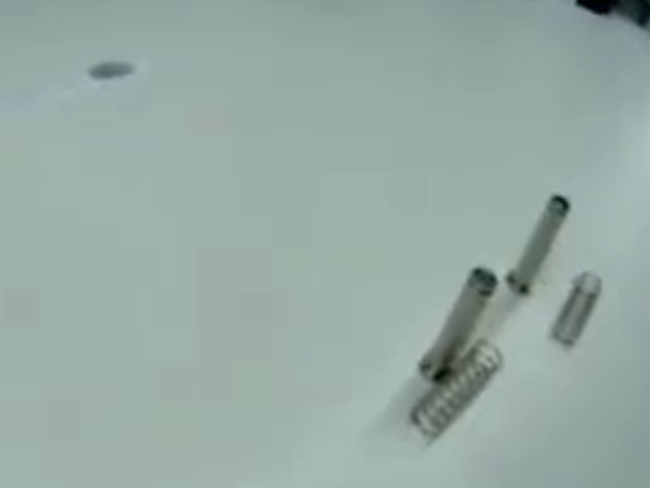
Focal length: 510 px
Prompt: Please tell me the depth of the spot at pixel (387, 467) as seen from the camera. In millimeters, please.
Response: 182 millimeters

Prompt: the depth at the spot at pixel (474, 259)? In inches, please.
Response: 11.1 inches

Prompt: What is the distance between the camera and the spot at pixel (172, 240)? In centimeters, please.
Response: 25.5 centimeters

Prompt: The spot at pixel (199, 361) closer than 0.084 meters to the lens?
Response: nope

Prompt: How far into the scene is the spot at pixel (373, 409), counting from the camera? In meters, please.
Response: 0.200 meters

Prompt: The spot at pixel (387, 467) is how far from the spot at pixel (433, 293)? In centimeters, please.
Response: 9.9 centimeters

